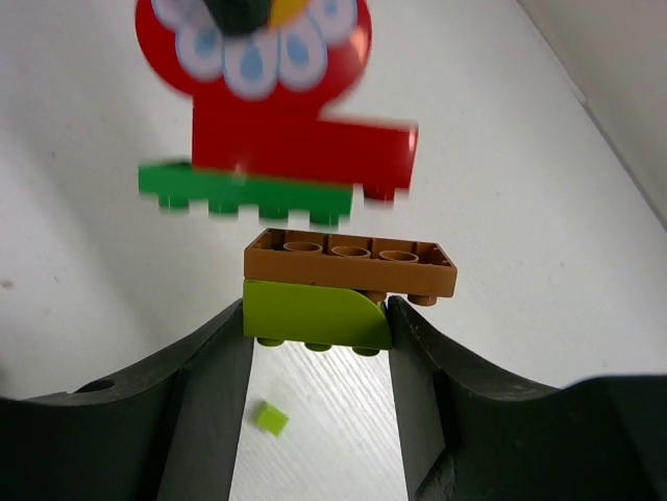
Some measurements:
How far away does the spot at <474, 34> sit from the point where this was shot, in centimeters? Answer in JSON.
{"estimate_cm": 38.4}
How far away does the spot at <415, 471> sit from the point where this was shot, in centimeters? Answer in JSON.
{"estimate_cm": 10.1}
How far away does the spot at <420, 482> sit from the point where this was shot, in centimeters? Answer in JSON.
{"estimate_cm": 9.6}
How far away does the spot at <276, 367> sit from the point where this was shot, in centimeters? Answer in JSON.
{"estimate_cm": 26.0}
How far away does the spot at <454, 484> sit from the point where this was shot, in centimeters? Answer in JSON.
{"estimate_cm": 7.1}
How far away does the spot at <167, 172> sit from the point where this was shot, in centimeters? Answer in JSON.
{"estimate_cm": 11.6}
